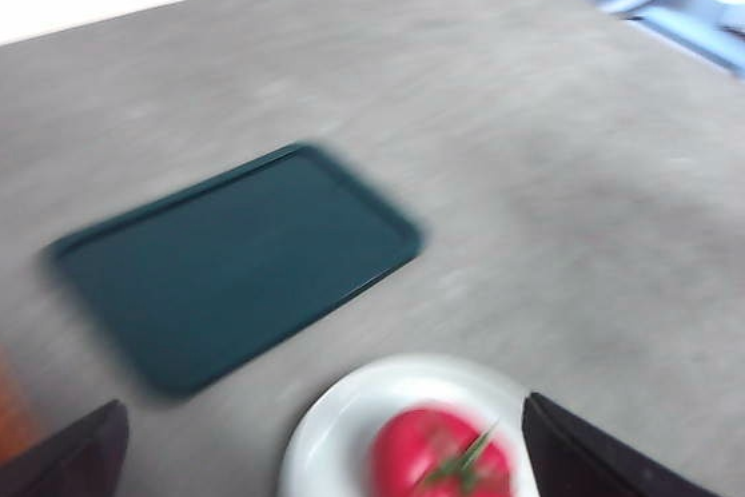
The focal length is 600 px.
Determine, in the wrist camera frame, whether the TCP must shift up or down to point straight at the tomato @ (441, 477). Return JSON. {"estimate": "down"}
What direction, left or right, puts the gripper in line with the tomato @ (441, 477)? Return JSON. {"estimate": "right"}
